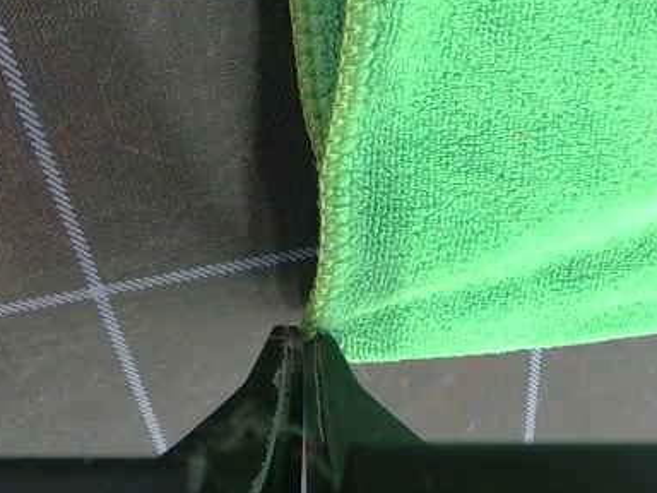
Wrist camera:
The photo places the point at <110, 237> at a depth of 0.144 m.
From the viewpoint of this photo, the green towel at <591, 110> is 0.133 m away.
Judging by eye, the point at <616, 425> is 0.204 m from the camera.
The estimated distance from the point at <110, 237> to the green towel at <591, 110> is 0.102 m.
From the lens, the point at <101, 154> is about 0.134 m away.
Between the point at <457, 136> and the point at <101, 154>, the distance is 0.071 m.
